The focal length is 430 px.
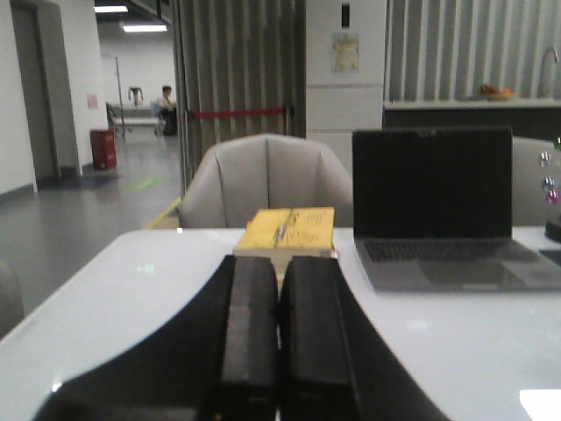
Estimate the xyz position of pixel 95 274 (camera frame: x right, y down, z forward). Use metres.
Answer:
(-0.305, 0.136, 0.711)

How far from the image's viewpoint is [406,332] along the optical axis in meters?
0.52

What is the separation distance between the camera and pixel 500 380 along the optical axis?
435 mm

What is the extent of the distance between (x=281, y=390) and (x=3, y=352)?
54.8cm

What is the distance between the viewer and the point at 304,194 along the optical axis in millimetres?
1181

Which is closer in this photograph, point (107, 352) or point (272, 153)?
point (107, 352)

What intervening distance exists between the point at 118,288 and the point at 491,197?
2.236ft

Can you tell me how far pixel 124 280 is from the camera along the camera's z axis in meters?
0.68

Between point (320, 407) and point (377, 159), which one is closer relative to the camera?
point (320, 407)

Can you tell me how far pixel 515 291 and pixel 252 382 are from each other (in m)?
0.66

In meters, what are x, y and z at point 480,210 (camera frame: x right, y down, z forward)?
(0.381, 0.038, 0.826)

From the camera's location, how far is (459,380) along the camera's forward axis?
43.6 cm

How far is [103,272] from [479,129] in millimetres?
721

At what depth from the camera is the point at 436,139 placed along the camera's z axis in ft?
2.69

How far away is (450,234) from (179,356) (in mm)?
829

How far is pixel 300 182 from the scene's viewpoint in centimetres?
118.5

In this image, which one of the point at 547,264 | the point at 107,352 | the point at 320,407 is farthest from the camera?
the point at 547,264

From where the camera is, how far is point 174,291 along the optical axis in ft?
2.11

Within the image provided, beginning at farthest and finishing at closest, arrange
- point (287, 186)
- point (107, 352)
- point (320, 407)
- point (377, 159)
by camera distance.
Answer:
point (287, 186) > point (377, 159) > point (107, 352) > point (320, 407)

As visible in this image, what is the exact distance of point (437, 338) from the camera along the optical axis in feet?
1.67

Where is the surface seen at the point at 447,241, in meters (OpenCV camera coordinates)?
(0.311, 0.095, 0.809)

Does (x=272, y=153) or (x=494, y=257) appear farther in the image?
(x=272, y=153)

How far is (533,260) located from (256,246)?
46.3cm
